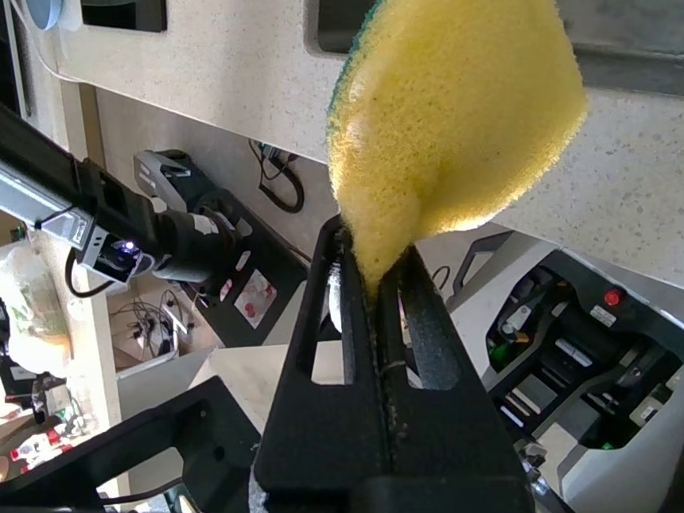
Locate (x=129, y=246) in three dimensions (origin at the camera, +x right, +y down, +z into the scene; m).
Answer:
(-0.221, -0.011, 0.518)

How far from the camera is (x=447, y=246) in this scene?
4.631ft

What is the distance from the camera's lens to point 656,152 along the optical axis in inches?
11.46

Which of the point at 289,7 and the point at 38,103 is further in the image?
the point at 38,103

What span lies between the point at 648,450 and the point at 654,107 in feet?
2.81

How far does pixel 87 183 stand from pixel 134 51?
1.210 feet

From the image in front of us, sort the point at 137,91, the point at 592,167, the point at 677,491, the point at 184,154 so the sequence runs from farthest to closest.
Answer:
the point at 184,154, the point at 677,491, the point at 137,91, the point at 592,167

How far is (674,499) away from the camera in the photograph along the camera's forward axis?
94.5cm

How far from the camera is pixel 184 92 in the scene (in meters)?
0.66

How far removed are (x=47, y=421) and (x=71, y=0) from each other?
152.4 centimetres

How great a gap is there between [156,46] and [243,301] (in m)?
0.38

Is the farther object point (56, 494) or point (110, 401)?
point (110, 401)

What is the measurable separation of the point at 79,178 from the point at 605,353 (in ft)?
3.10

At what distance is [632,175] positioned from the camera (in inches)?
11.90

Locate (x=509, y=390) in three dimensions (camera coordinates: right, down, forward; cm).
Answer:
(31.3, 25.2, 98.2)

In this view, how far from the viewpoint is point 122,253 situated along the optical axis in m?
0.52

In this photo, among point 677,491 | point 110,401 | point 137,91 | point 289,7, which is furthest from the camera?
point 110,401

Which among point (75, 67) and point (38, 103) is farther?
point (38, 103)

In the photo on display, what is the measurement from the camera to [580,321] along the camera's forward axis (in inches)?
39.72

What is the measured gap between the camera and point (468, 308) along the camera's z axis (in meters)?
1.16

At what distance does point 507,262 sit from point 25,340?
54.21 inches

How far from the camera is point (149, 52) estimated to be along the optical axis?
0.71 m

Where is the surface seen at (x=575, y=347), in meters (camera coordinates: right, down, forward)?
(0.450, 0.175, 1.016)
